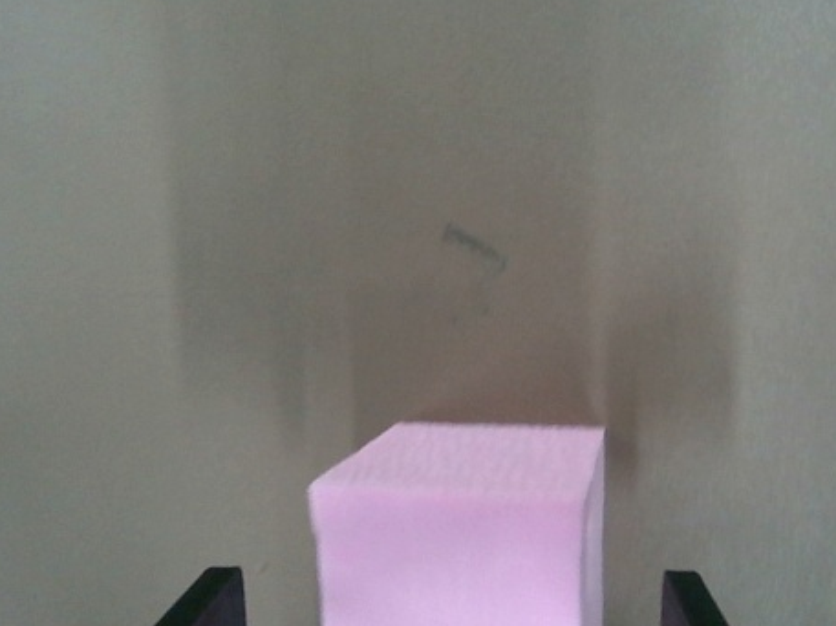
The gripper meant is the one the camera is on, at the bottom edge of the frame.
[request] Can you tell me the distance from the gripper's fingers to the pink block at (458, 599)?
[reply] About 2.2 centimetres straight-line.
